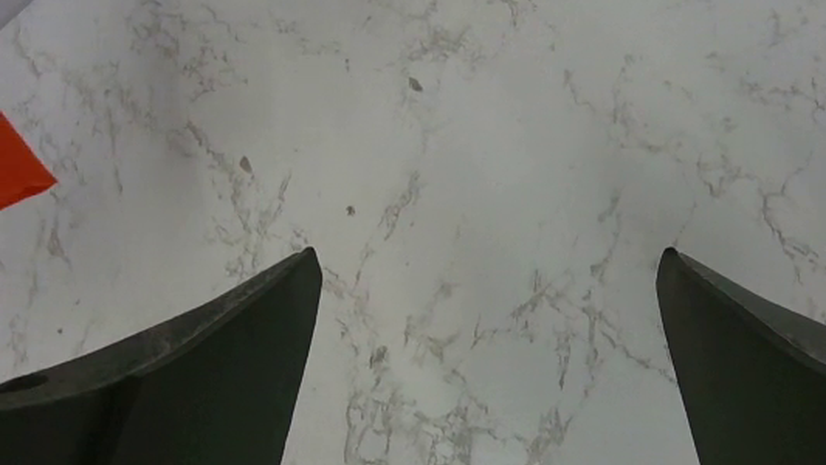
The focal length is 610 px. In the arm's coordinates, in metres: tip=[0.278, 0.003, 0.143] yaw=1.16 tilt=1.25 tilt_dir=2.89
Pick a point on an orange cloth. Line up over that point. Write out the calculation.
Orange cloth: at (25, 179)
Where the gripper would land: (620, 325)
Offset right in the picture ~ -0.241 m
Offset up in the picture ~ 0.066 m
Picture right, in the arm's axes = (cos(yaw), sin(yaw)) = (cos(1.16), sin(1.16)) = (0.399, 0.917)
Picture up, in the arm's axes = (-sin(yaw), cos(yaw)) = (-0.917, 0.399)
Move = offset right * picture right + offset up * picture up = -0.241 * (0.399, 0.917) + 0.066 * (-0.917, 0.399) = (-0.157, -0.195) m
Target = tip + move = (0.278, 0.003) + (-0.157, -0.195) = (0.121, -0.192) m
Distance to move = sqrt((-0.157)**2 + (-0.195)**2) = 0.250 m
Lined up before the move (within 0.02 m)? 0.250 >= 0.02, so no
